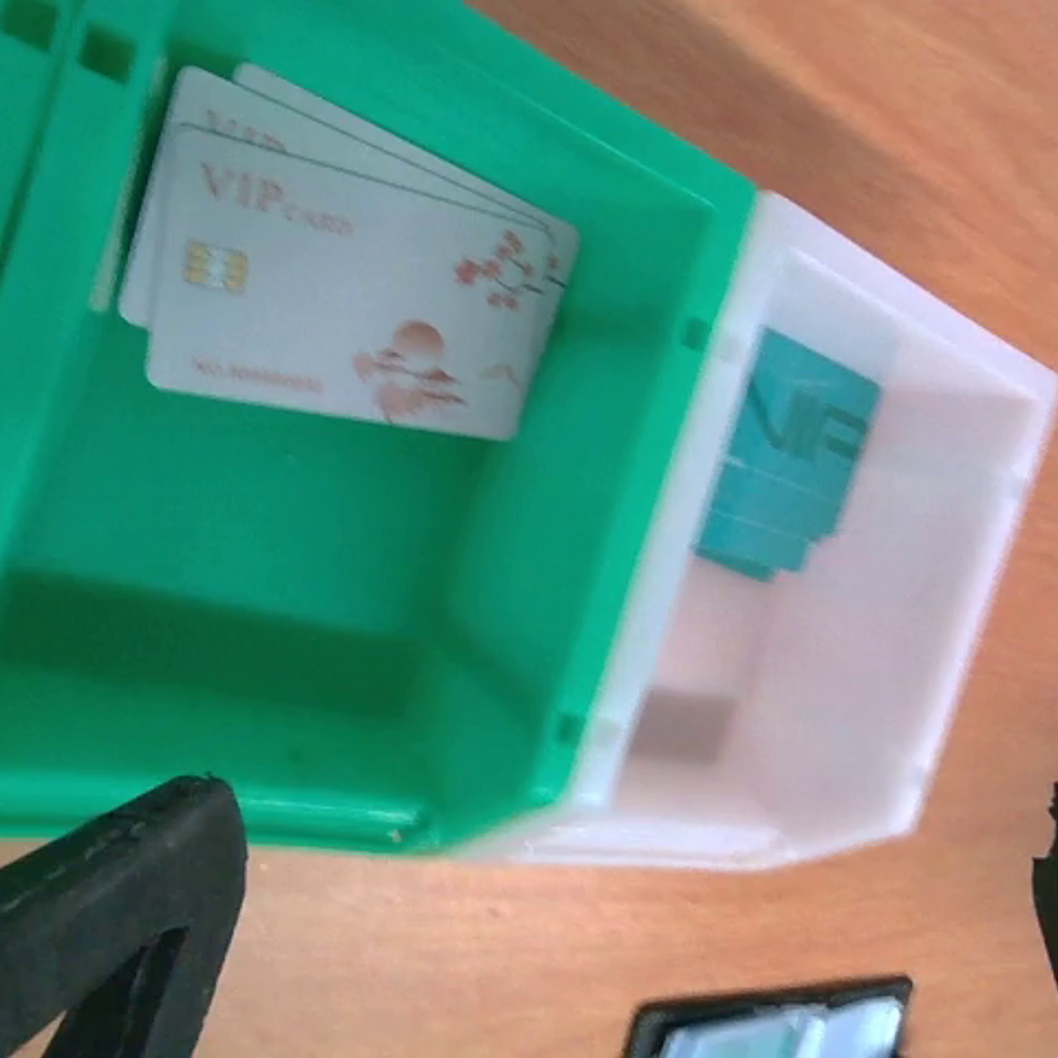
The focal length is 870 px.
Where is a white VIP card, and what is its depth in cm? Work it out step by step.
Location: (314, 292)
Endpoints: (159, 255), (534, 313)
Span in pixels = √((534 - 159)² + (313 - 255)²) = 379 px
Real span ≈ 8.5 cm
Depth = focal length · real span / span in pixels = 870 · 8.5 / 379 = 19.5 cm
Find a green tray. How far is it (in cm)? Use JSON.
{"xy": [347, 618], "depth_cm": 23.4}
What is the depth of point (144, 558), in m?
0.206
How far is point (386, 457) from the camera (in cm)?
23.1
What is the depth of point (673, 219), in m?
0.191
